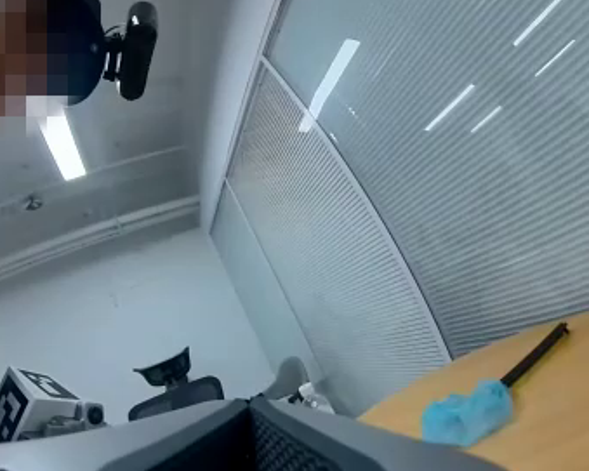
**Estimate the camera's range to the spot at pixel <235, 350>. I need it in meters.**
2.54 metres

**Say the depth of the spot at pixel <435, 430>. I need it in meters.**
0.43 metres

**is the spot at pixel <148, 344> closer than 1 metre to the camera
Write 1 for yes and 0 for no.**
0

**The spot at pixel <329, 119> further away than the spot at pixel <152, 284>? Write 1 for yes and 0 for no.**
0

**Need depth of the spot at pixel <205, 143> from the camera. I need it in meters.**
2.24 metres

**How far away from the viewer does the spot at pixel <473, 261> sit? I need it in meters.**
0.82 metres

